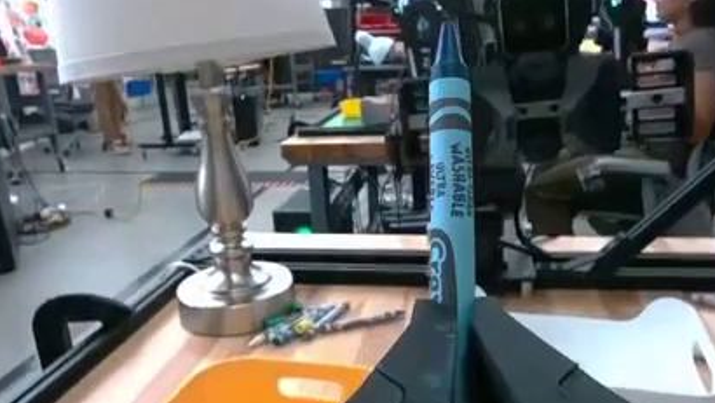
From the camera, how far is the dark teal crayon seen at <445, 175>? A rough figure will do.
Around 11 cm

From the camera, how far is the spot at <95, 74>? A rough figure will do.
Around 48 cm

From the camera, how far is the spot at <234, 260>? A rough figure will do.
Around 62 cm

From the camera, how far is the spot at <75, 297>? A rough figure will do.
Around 60 cm

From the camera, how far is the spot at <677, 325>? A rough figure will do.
Around 41 cm

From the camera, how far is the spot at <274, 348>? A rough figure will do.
Around 56 cm

